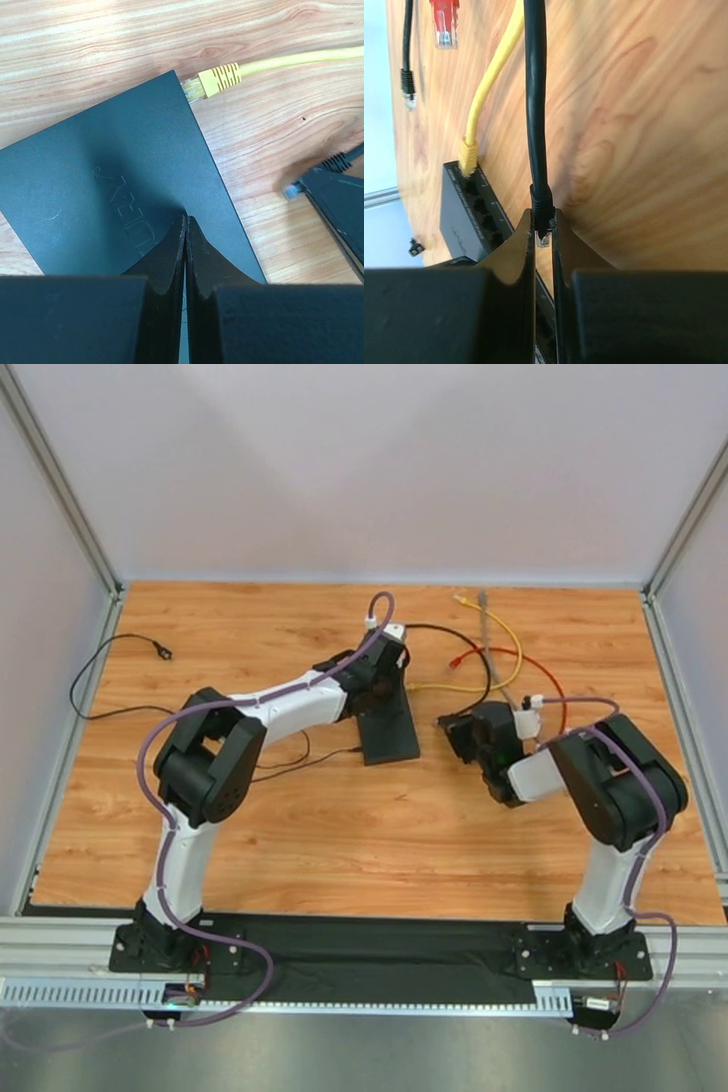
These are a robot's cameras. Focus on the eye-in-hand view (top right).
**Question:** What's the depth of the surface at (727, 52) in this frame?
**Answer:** It's 7.0 centimetres away.

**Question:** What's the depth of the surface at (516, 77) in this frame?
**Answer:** It's 15.2 centimetres away.

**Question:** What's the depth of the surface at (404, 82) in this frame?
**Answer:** It's 31.9 centimetres away.

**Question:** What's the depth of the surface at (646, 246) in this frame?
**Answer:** It's 10.7 centimetres away.

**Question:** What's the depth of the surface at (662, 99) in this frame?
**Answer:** It's 8.7 centimetres away.

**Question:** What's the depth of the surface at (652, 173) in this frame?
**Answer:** It's 9.7 centimetres away.

